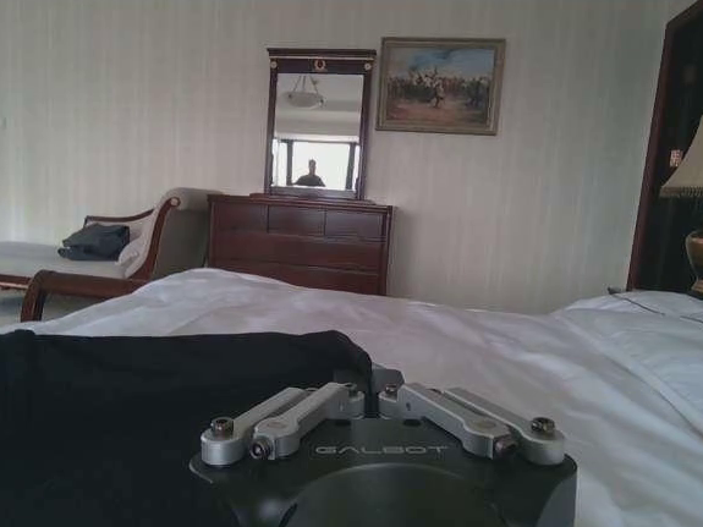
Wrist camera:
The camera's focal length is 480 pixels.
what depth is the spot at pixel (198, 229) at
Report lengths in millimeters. It's roughly 3200 mm from the lens.
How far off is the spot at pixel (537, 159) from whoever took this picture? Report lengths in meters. It's about 3.173 m away.
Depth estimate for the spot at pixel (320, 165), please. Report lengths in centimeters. Approximately 333.7 cm.
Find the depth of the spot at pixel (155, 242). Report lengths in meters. 2.819 m or so.
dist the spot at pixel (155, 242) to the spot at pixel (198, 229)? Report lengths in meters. 0.418 m or so.
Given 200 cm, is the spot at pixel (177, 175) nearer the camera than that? no
